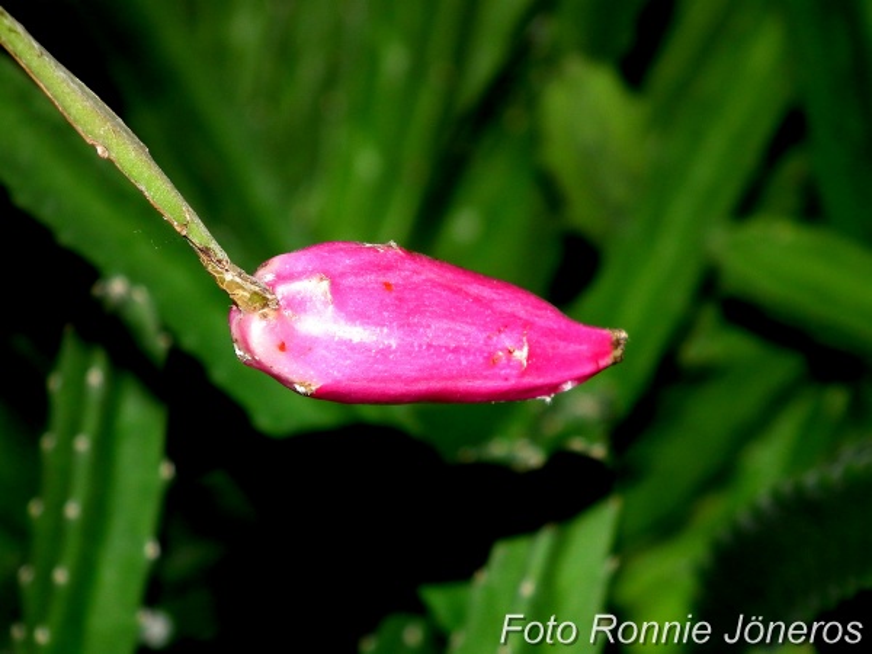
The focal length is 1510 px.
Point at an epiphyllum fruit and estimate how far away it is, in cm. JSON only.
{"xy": [410, 330], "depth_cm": 18.8}
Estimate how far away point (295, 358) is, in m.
0.186
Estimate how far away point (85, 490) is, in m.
0.248
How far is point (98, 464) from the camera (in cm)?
25.0
